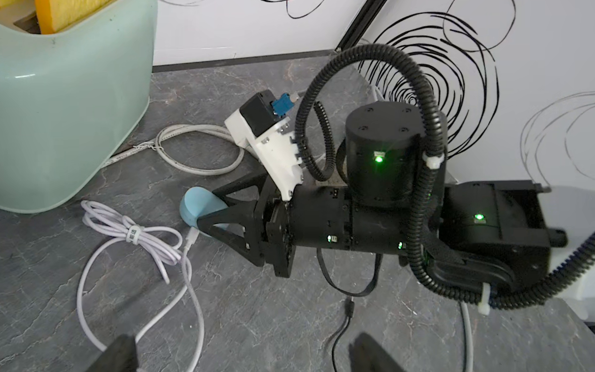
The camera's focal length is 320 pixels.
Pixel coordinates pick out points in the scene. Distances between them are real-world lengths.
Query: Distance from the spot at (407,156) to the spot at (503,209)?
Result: approx 8.5cm
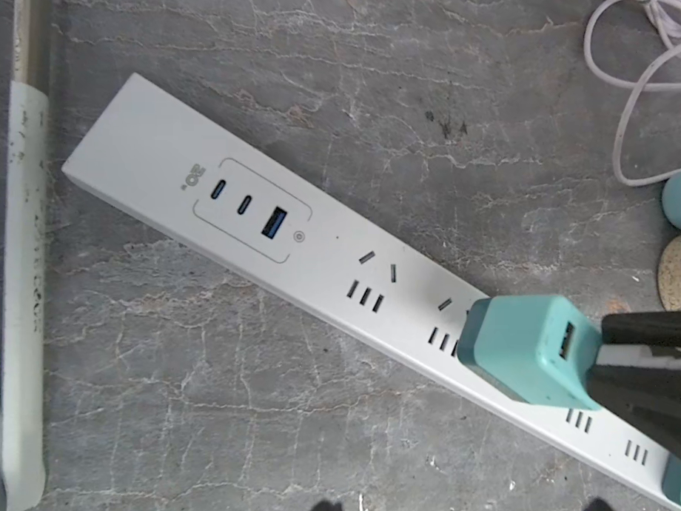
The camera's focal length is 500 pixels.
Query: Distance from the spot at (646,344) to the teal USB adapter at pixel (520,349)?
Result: approx 4.2cm
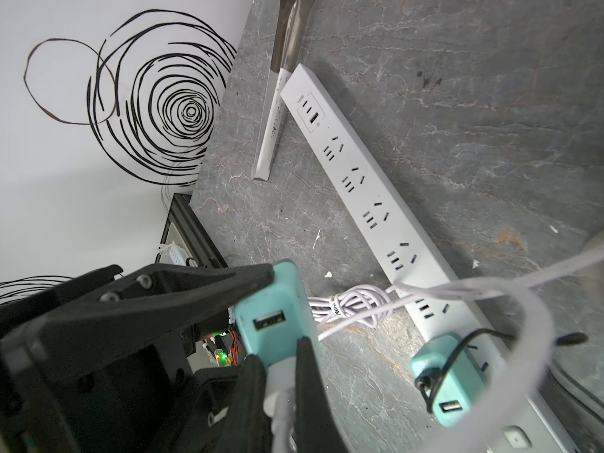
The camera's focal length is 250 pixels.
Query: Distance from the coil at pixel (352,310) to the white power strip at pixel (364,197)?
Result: approx 11.9cm
